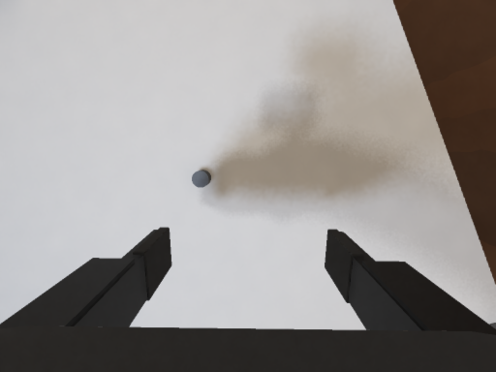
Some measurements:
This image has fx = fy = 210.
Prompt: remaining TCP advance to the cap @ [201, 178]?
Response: 8.8 cm.

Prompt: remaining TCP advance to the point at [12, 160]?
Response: 10.6 cm.

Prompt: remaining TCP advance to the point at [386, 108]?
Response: 10.3 cm.

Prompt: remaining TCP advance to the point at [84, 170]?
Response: 10.4 cm.

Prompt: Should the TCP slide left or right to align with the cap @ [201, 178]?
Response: Left.

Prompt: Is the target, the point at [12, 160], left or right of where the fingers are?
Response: Left.

